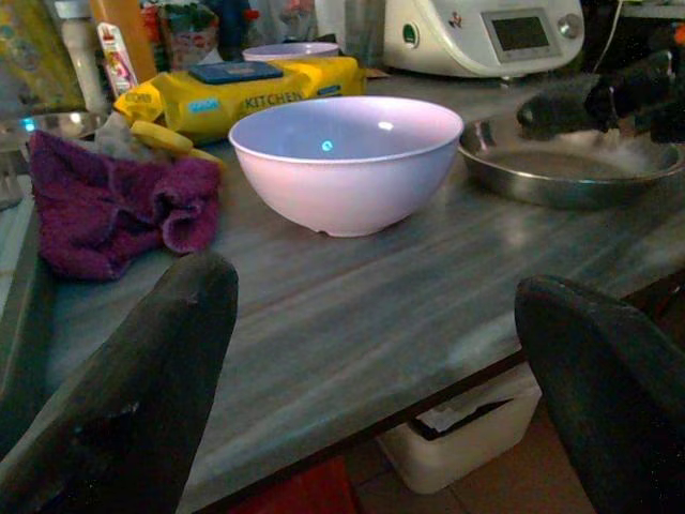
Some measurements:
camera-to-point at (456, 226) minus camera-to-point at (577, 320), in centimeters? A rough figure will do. 18 centimeters behind.
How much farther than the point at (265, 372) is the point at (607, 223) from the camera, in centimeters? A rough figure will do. 8 centimeters more distance.
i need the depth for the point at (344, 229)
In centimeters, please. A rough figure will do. Depth: 24 centimeters.
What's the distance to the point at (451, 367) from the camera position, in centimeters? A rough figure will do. About 17 centimeters.
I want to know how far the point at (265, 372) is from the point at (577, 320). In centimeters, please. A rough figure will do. Around 12 centimeters, point to point.
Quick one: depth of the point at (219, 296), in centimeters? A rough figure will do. About 9 centimeters from the camera.
